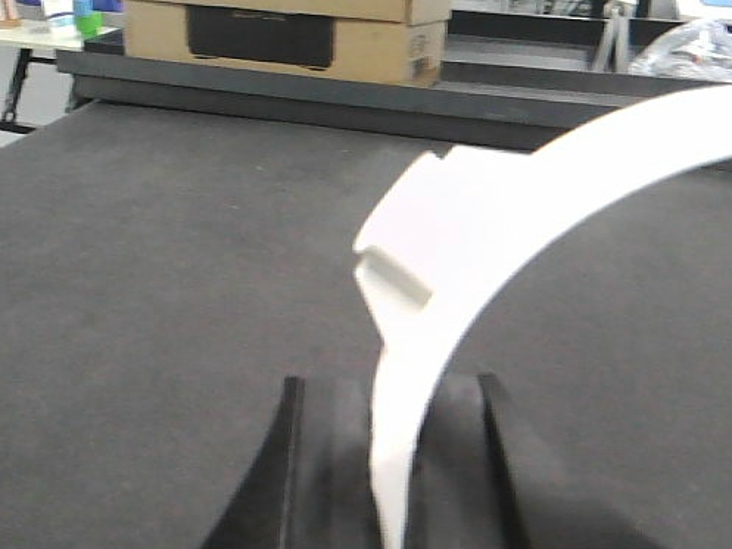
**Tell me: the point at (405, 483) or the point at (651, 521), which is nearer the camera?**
Should be the point at (405, 483).

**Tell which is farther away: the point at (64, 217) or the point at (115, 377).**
My answer is the point at (64, 217).

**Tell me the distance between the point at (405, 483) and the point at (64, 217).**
Approximately 83.5 centimeters.

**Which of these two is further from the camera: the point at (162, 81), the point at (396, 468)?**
The farther one is the point at (162, 81).

